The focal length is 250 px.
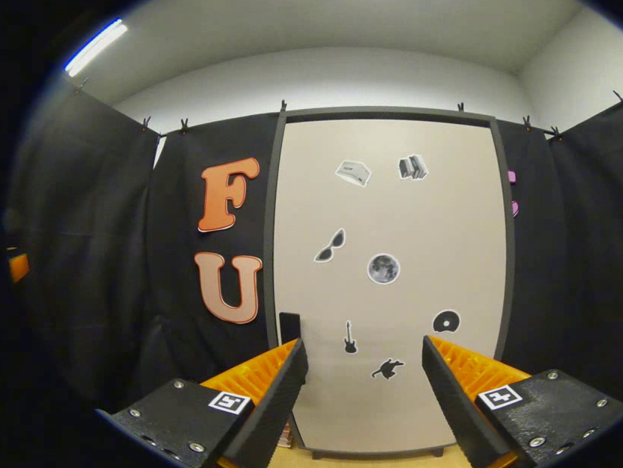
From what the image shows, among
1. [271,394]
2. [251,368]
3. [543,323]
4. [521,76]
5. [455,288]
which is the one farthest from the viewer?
[521,76]

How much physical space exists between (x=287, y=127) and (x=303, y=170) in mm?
100

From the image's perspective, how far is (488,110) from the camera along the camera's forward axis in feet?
3.564

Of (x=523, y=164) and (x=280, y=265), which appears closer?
(x=280, y=265)

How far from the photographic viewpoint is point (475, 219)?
307 millimetres

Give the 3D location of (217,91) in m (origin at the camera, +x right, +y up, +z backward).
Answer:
(-0.781, 1.186, -1.432)

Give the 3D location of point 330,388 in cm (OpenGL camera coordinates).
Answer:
(1.7, -29.9, -33.5)

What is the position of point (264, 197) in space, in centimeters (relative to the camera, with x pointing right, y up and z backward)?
(-17.2, 14.6, -84.9)

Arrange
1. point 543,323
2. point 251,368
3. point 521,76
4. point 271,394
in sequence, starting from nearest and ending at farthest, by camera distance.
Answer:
point 271,394, point 251,368, point 543,323, point 521,76

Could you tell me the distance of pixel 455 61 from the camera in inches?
46.31

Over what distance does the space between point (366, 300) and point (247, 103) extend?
5.281 ft

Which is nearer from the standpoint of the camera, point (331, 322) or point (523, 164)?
point (331, 322)

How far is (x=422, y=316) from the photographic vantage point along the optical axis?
1.028 feet

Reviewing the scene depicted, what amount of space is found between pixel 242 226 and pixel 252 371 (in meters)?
0.783

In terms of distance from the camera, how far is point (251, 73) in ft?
4.638

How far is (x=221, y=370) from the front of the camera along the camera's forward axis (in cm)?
82.7

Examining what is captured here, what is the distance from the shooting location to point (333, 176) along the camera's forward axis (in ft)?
1.179

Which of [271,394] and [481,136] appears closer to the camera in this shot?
[271,394]

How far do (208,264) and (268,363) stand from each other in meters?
0.836

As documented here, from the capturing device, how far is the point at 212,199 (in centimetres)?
90.4

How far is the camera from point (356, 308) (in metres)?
0.337

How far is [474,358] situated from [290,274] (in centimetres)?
29.5

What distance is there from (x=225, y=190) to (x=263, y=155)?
210 millimetres
